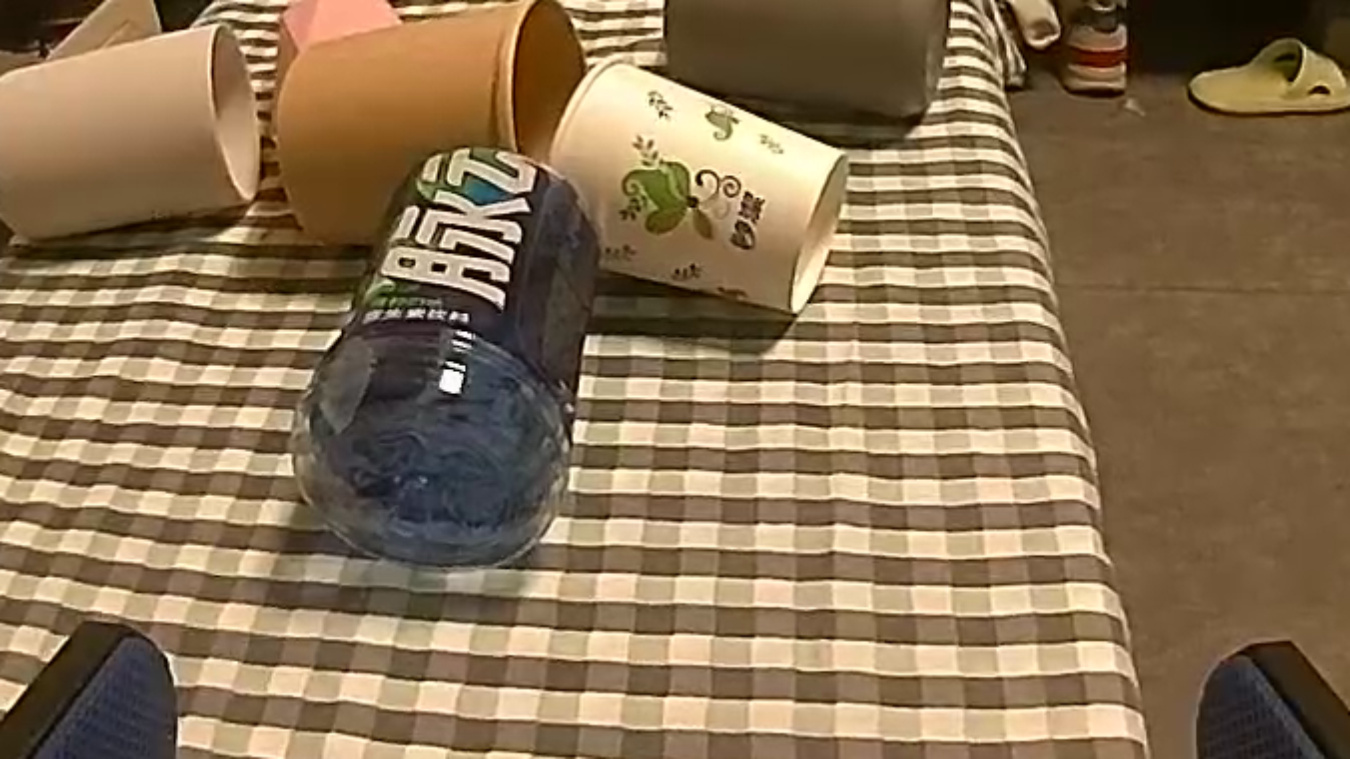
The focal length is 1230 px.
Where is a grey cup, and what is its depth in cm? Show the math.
Position in the image: (805, 12)
Endpoints: (663, 13), (945, 43)
Size in pixels = sqrt((945 - 663)^2 + (43 - 13)^2) = 284 px
Physical size ≈ 10.8 cm
Distance = focal length * physical size / size in pixels = 1230 * 10.8 / 284 = 46.8 cm
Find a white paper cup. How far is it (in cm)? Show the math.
Position in the image: (705, 182)
Endpoints: (657, 284), (726, 103)
Size in pixels = sqrt((726 - 657)^2 + (284 - 103)^2) = 194 px
Physical size ≈ 5.9 cm
Distance = focal length * physical size / size in pixels = 1230 * 5.9 / 194 = 37.4 cm
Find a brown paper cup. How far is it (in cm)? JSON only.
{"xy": [416, 122], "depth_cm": 37.3}
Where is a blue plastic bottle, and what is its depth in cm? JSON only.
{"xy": [456, 362], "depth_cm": 29.0}
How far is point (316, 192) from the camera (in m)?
0.392
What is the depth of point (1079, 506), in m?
0.321
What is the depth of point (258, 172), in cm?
46.8
